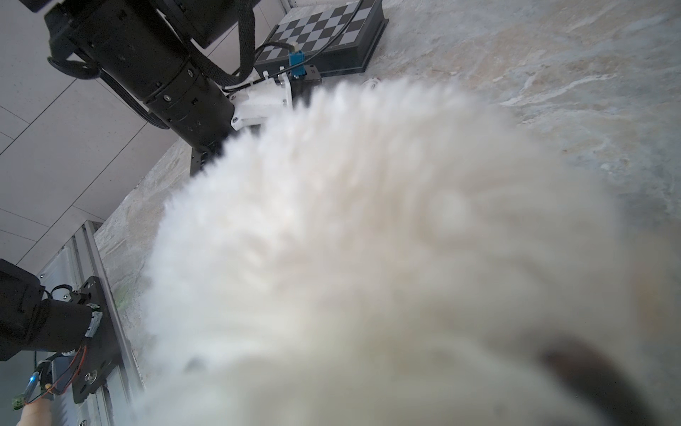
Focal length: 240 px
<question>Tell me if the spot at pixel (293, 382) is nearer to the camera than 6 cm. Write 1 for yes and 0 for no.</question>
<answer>0</answer>
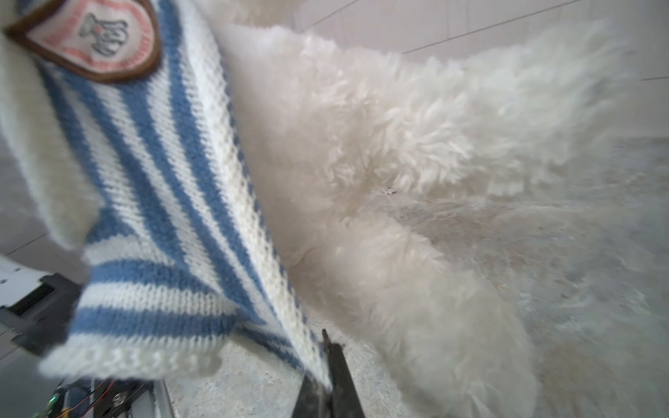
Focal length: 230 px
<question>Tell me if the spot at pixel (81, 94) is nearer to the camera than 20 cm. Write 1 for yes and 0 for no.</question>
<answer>1</answer>
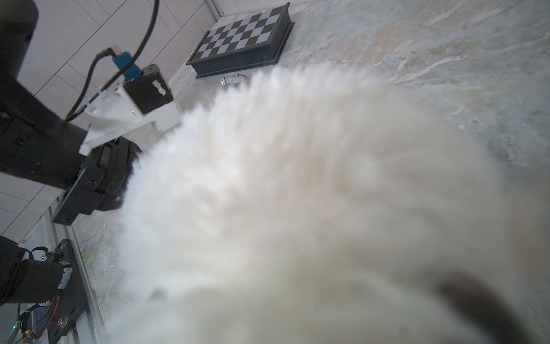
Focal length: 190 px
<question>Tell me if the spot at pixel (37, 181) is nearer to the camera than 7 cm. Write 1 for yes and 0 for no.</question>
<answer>0</answer>
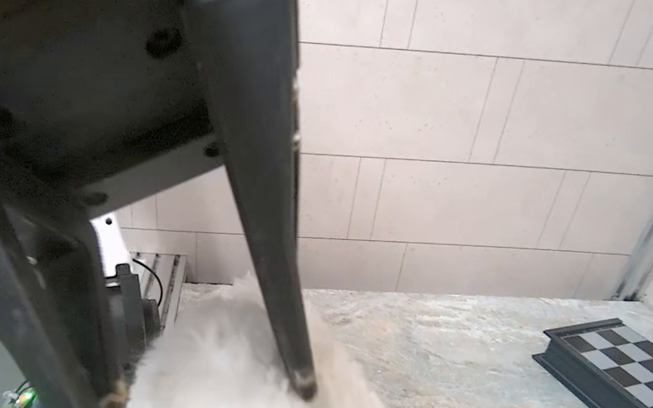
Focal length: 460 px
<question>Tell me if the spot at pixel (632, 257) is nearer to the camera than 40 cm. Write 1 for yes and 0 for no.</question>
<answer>0</answer>
